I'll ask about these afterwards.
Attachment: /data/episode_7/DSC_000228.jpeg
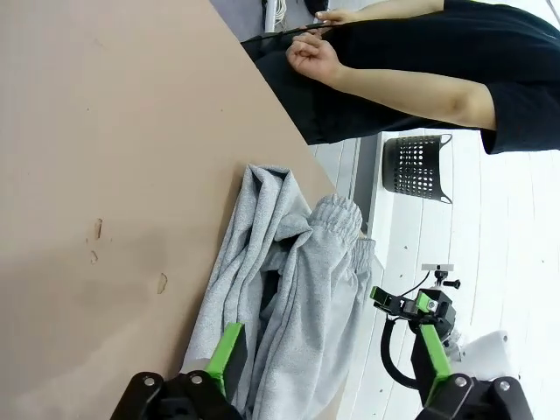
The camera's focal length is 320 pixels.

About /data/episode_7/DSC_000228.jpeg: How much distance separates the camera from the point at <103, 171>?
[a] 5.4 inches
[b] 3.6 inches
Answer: a
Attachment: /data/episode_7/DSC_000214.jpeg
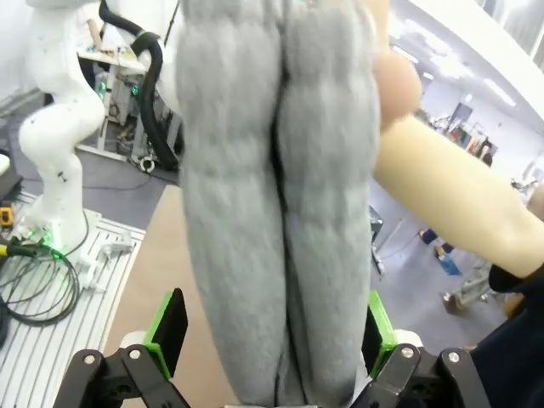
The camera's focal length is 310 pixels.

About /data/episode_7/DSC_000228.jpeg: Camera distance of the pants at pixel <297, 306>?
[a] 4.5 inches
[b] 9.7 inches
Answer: b
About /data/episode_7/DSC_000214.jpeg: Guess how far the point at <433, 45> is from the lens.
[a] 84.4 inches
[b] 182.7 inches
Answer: b
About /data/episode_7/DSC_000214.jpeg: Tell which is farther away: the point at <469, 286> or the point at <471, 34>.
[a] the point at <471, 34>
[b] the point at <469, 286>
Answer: a
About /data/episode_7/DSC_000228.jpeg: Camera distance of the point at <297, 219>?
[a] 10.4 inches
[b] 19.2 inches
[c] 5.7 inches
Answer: a
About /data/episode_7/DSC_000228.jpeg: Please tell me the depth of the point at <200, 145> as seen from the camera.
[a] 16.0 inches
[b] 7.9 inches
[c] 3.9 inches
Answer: b
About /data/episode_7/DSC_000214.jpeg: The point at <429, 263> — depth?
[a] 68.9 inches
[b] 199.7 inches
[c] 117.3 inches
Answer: c
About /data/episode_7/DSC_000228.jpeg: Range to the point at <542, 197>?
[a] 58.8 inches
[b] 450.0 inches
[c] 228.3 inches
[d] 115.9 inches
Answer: a
